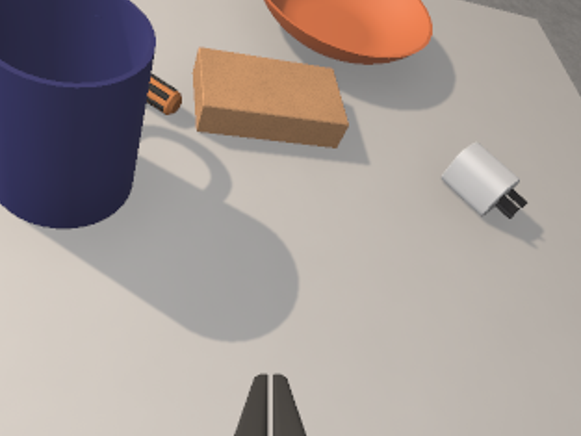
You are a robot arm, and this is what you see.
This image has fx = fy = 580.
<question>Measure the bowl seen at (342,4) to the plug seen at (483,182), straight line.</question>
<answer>25.1 centimetres</answer>
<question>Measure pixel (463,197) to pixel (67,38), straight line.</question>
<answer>30.3 centimetres</answer>
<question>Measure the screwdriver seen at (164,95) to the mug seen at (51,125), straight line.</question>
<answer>14.1 centimetres</answer>
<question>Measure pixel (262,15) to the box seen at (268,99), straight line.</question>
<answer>14.9 centimetres</answer>
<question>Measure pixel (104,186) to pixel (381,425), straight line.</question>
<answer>20.3 centimetres</answer>
